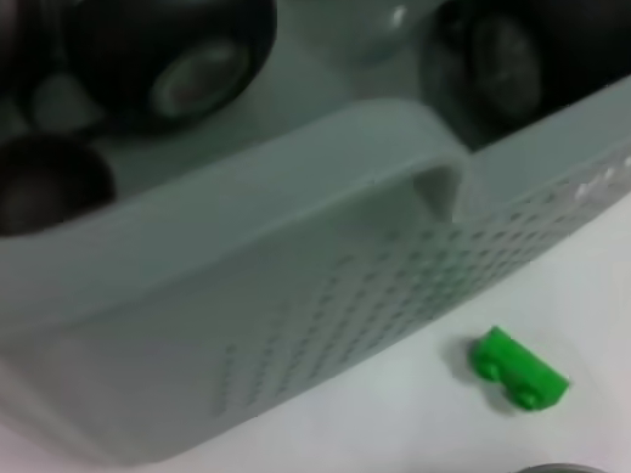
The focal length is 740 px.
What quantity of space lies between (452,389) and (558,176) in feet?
0.525

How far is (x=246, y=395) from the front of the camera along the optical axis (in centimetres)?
21.1

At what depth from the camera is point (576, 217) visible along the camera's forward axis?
252mm

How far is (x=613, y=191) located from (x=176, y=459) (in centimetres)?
17.0

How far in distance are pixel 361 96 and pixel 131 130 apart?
0.095 m

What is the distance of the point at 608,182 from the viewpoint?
224 millimetres

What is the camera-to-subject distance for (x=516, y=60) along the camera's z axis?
0.281 m

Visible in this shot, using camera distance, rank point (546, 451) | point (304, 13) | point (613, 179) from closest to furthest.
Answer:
point (613, 179)
point (546, 451)
point (304, 13)

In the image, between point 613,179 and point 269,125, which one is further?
point 269,125

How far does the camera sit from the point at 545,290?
0.966 ft

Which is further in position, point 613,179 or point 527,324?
point 527,324

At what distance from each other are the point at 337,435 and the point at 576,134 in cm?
15.9

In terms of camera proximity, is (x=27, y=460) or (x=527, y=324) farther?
(x=527, y=324)

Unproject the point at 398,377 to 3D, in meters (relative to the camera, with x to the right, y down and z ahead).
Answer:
(0.030, 0.051, 0.270)

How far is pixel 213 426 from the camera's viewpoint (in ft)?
0.752

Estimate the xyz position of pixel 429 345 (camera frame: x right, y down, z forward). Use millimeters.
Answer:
(42, 41, 277)

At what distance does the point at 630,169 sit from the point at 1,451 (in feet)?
0.708

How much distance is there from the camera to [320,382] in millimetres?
261

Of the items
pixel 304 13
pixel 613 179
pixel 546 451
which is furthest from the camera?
pixel 304 13

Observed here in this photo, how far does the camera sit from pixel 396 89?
314 mm

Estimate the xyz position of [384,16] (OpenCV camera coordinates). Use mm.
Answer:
(30, -96, 328)

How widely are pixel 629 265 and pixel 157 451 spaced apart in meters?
0.200

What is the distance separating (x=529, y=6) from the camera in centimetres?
26.8
